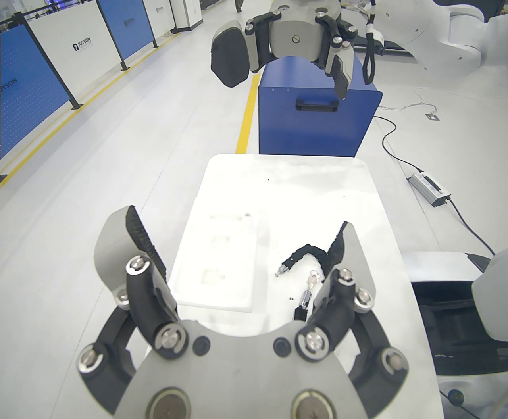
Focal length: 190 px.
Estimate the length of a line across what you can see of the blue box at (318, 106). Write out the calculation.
True span: about 39.8 cm
Edges: (258, 106), (377, 106)
Span in pixels = 377 - 258 = 119 px
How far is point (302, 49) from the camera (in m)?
0.199
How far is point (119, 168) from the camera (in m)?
1.692
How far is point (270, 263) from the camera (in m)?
0.493
